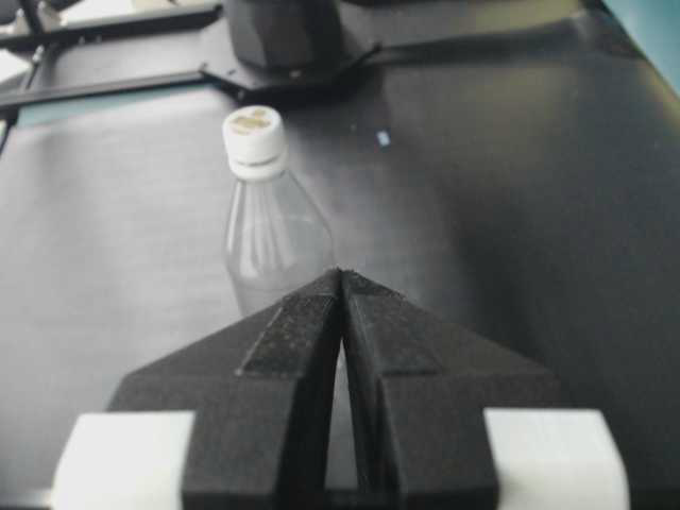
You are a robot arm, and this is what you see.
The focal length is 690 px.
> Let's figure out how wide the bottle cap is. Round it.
3 cm
